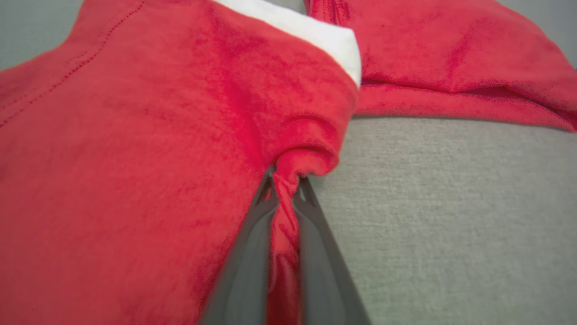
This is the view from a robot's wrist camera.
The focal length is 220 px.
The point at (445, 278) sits 10 centimetres from the camera.
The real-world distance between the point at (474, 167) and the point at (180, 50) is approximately 18 centimetres.
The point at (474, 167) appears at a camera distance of 12 centimetres.
